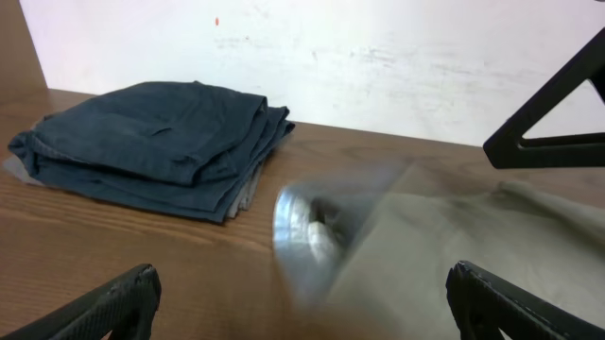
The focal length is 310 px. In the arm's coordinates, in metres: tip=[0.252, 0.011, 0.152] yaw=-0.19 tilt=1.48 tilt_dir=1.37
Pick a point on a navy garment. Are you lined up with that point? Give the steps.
Navy garment: pixel (110, 151)
Where the gripper would land if it went straight down: below the image
Offset right in the image ≈ -0.208 m
Offset up in the image ≈ 0.243 m
Image right, in the arm's axes = (cos(yaw), sin(yaw)) = (cos(-0.19), sin(-0.19)) = (0.982, -0.189)
Image up, in the arm's axes = (-sin(yaw), cos(yaw)) = (0.189, 0.982)
Move = offset right · image right + offset up · image up = -0.208 · (0.982, -0.189) + 0.243 · (0.189, 0.982) = (-0.158, 0.278) m
Goal = tip + move = (0.252, 0.011) + (-0.158, 0.278) = (0.094, 0.289) m
Length of the move = √((-0.158)² + 0.278²) = 0.320 m
Lined up (within 0.02 m)? 0.320 ≥ 0.02, so no
